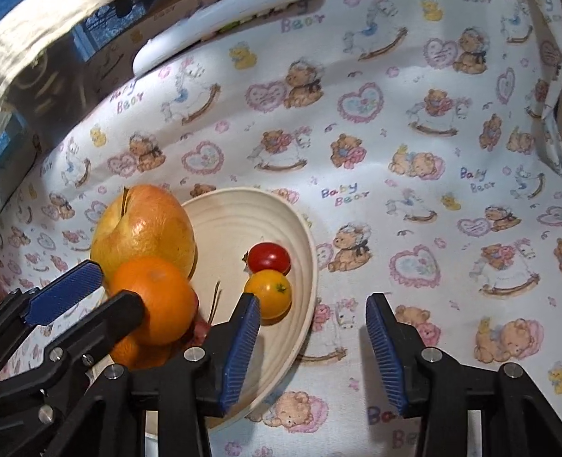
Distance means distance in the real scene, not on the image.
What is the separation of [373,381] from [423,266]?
2.88 inches

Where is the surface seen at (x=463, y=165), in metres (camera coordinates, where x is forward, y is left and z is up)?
(0.204, -0.156, 0.055)

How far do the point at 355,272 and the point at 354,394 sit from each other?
0.07 metres

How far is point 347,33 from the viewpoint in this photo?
146mm

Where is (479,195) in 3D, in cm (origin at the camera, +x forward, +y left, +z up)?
(20.2, -17.2, 2.9)

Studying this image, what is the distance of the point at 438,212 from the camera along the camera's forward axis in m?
0.20

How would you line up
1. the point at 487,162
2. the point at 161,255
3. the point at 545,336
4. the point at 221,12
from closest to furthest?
the point at 545,336, the point at 221,12, the point at 161,255, the point at 487,162

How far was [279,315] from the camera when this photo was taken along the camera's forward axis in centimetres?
15.9

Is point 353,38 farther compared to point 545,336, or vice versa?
point 353,38

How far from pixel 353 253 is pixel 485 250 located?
0.298ft

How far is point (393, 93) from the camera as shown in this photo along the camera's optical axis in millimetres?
182

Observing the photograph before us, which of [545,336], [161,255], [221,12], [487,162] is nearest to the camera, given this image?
[545,336]

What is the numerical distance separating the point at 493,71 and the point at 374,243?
0.17 meters

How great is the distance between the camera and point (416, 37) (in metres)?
0.14

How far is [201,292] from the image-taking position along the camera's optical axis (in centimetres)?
20.0

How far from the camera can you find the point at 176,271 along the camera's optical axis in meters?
0.16

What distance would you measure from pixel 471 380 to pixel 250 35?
0.658 ft

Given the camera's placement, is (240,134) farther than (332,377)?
Yes

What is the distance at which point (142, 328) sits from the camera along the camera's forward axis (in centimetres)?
13.1

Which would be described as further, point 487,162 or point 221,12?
point 487,162

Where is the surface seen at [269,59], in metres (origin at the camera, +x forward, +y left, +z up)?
(0.158, 0.010, 0.108)

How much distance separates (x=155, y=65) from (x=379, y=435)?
0.849ft

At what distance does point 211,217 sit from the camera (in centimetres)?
24.1
